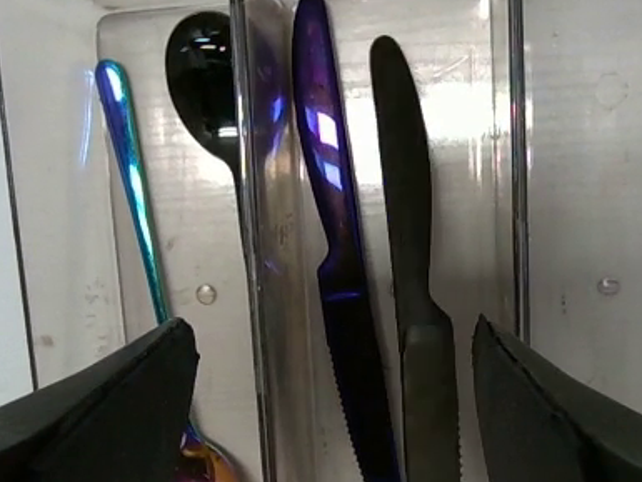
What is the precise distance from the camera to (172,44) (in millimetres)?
234

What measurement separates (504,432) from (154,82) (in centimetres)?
20.1

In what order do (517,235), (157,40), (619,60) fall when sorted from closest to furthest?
(517,235) < (619,60) < (157,40)

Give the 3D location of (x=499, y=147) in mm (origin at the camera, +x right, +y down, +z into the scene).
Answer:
(66, -34, 239)

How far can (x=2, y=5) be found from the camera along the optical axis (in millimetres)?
217

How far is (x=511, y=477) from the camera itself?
0.110 m

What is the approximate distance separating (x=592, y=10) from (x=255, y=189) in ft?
0.447

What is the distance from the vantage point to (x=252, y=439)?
0.272 m

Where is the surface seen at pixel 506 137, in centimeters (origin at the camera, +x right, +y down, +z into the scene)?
(6.8, -3.8, 23.8)

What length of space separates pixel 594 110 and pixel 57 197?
0.702 ft

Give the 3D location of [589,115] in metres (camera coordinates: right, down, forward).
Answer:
(0.098, -0.045, 0.233)

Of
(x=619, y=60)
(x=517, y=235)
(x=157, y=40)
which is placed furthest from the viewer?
(x=157, y=40)

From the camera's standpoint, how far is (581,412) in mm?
88

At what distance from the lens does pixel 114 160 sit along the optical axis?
26.9 cm

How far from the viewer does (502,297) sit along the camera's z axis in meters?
0.246

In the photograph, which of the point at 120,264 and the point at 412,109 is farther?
the point at 120,264

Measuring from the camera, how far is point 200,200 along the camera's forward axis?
264mm

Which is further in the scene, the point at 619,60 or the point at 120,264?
the point at 120,264

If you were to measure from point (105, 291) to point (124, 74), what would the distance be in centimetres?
8.8

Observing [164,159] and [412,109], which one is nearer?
[412,109]

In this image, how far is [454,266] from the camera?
0.248m

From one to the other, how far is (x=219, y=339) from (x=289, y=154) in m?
0.081

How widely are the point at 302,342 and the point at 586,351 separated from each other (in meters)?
0.110
